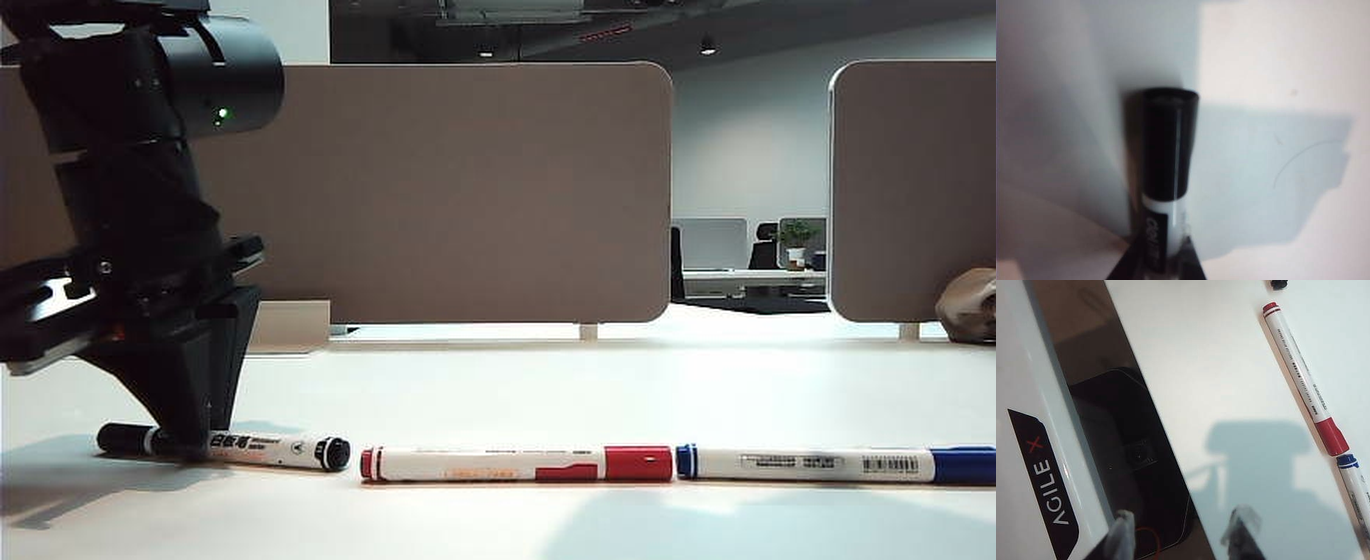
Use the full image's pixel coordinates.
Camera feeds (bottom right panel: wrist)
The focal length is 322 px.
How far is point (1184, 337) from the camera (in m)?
0.304
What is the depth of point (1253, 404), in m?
0.294
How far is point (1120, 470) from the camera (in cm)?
82.8
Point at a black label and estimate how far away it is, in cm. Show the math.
Pixel: (1039, 489)
Edge pixels: (1032, 486), (1061, 477)
Size in pixels = √((1061 - 1032)² + (486 - 477)²) = 30 px
Real size ≈ 2.7 cm
Distance = focal length × real size / size in pixels = 322 × 2.7 / 30 = 29.0 cm
